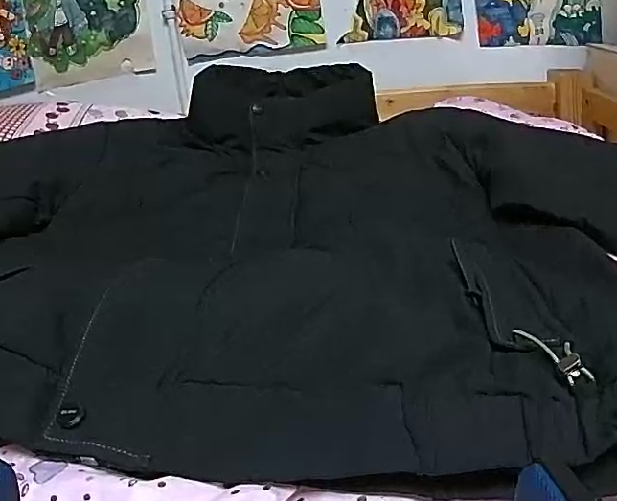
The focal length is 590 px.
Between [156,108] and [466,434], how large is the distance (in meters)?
1.010

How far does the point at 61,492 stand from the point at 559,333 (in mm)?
231

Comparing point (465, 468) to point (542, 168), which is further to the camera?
point (542, 168)

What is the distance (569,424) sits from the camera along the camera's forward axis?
0.205 m

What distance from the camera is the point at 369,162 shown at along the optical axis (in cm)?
65.2

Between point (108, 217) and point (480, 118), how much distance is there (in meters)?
0.425

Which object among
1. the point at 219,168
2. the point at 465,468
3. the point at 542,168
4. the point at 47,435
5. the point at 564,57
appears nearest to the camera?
the point at 465,468

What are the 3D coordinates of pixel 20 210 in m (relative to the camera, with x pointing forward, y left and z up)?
(0.544, 0.288, 0.044)

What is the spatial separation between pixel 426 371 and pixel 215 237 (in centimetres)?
34.0

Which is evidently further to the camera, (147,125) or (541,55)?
(541,55)

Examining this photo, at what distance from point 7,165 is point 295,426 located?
0.524m

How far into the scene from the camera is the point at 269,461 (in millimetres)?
219

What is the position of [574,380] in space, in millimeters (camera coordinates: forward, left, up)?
(227, -113, -53)

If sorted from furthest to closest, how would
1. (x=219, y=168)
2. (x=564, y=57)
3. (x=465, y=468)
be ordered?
(x=564, y=57)
(x=219, y=168)
(x=465, y=468)

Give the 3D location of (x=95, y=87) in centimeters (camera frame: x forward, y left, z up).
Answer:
(107.4, 41.2, 32.5)

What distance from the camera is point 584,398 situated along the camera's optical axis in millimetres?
216

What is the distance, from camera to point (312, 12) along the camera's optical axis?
1014 millimetres

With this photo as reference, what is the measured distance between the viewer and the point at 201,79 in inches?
28.83

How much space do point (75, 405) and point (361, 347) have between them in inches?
5.16

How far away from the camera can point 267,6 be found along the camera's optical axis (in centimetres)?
101.1

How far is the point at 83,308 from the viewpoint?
260 millimetres

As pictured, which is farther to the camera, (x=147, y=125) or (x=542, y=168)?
(x=147, y=125)

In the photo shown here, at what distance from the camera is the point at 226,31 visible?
40.54 inches
